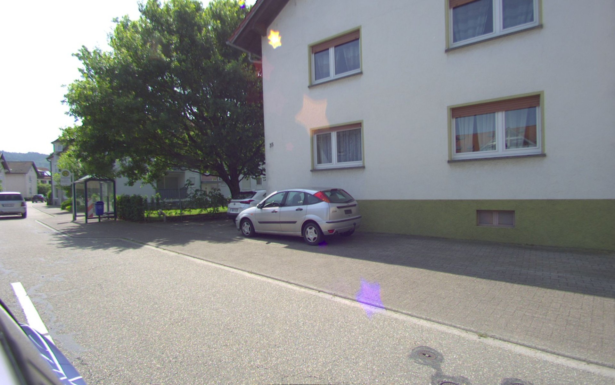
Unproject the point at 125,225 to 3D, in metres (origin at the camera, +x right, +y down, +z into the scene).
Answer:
(-8.53, 1.58, 15.38)

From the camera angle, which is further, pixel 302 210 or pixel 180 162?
pixel 180 162

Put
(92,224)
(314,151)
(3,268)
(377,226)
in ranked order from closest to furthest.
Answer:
1. (3,268)
2. (377,226)
3. (314,151)
4. (92,224)

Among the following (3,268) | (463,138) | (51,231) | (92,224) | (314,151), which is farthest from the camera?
(92,224)

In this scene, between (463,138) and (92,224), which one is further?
(92,224)

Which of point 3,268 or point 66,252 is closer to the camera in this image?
point 3,268

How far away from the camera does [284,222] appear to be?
8643 millimetres

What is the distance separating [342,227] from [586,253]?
492 cm

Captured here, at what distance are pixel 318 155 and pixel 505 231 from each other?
5914mm

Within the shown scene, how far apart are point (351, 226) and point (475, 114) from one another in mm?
4070

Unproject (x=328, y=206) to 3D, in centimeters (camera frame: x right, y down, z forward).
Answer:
(63, 36, 786)

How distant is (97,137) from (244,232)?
401 inches

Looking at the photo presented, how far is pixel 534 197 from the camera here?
7.11 m

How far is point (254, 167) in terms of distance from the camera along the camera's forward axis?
25.1 meters

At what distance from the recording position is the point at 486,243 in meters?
7.64

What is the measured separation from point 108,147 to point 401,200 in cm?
1401

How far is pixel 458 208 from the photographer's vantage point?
8060 mm

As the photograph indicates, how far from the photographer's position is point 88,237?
11.7m

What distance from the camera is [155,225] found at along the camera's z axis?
14.9 m

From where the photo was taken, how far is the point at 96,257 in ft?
26.1

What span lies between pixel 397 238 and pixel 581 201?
3.90 metres

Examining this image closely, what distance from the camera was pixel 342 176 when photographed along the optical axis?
1002cm

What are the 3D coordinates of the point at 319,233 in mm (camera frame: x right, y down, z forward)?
(416, 1013, 7964)
